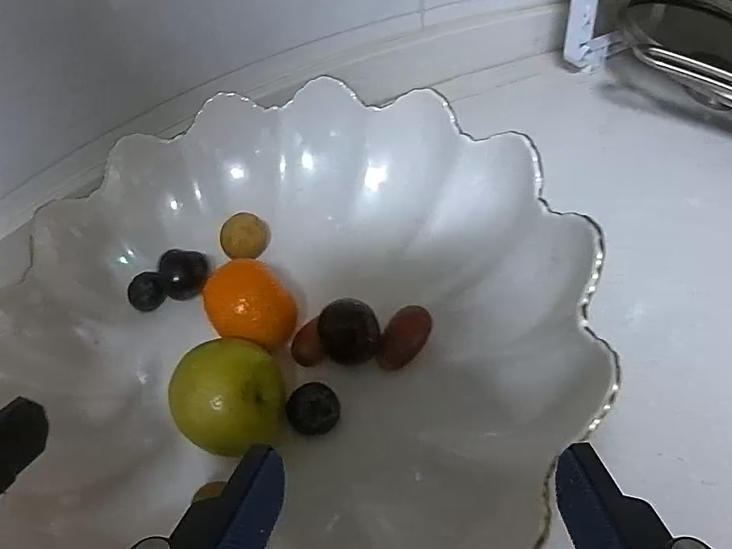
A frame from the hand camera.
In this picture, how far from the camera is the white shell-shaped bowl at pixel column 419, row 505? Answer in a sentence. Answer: The estimated depth of the white shell-shaped bowl at pixel column 419, row 505 from the camera is 18.0 cm.
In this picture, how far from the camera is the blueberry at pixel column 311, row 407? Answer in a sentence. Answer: The estimated depth of the blueberry at pixel column 311, row 407 from the camera is 19.8 cm.
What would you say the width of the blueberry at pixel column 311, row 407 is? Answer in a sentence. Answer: In reality, the blueberry at pixel column 311, row 407 is 2.2 cm wide.
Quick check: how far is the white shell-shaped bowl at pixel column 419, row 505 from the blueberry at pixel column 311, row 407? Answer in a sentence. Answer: Going straight from the white shell-shaped bowl at pixel column 419, row 505 to the blueberry at pixel column 311, row 407 covers 5.9 cm.
